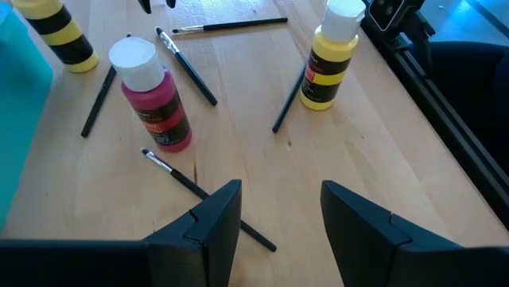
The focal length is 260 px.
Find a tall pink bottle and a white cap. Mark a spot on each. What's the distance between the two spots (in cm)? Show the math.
Tall pink bottle: at (149, 88), depth ≈ 16.3 cm
White cap: at (133, 54), depth ≈ 15.0 cm
Offset across the image ≈ 1.8 cm
Depth offset = 16.3 - 15.0 = 1.3 cm
Distance = √(offset across the image² + depth offset²) = √(1.8² + 1.3²) = 2.2 cm
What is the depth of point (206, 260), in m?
0.060
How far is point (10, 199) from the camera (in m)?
0.203
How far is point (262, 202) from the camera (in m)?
0.209
